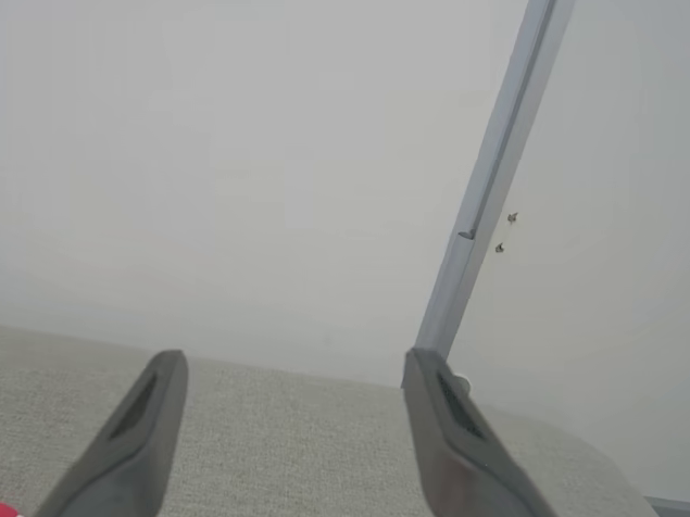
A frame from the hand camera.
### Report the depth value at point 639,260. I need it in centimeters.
69.0 cm or so.

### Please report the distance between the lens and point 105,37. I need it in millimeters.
Close to 460 mm.

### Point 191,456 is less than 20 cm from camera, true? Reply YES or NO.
NO

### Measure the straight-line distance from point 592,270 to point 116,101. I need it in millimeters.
I'd say 576 mm.

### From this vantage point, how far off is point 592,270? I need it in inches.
Approximately 27.1 in.

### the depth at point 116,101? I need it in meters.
It's roughly 0.484 m from the lens.

